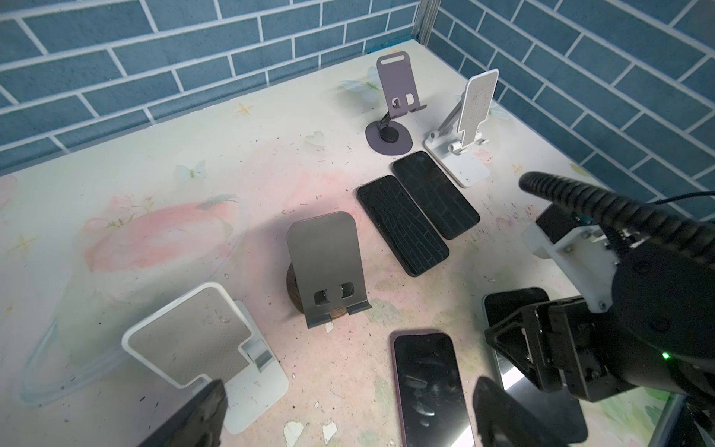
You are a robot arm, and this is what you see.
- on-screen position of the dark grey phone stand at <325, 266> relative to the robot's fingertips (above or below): Above.
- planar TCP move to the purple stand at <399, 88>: Right 7.4 cm, up 10.7 cm.
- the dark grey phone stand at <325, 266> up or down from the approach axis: Down.
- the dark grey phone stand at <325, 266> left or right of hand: Left.
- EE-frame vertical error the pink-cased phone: Down 15.8 cm.
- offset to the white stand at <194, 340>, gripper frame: Left 11.1 cm, down 5.3 cm, forward 6.7 cm.
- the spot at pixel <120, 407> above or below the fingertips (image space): Below.
